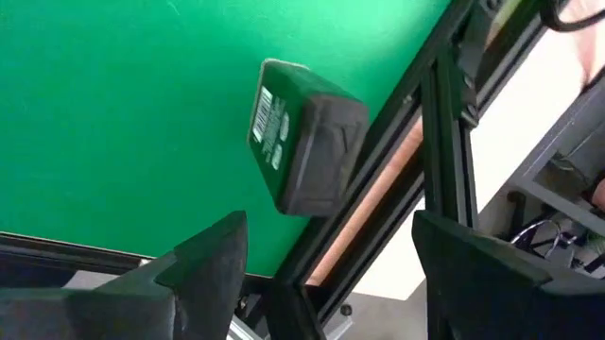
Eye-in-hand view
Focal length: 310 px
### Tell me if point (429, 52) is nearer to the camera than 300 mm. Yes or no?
yes

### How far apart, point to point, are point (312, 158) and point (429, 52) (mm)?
They're about 134 mm apart.

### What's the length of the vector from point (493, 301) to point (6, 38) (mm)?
Looks like 220 mm.

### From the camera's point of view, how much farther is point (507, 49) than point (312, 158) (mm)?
Point (507, 49) is farther by 81 mm.

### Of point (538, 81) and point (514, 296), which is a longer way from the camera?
Point (538, 81) is deeper.

